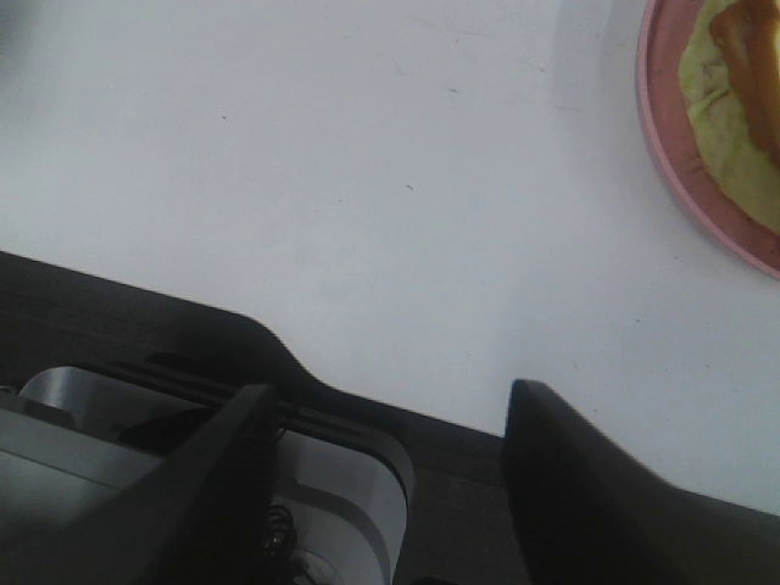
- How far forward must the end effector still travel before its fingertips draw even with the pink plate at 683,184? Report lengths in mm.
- 173 mm
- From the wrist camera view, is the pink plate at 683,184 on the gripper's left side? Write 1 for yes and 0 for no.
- 0
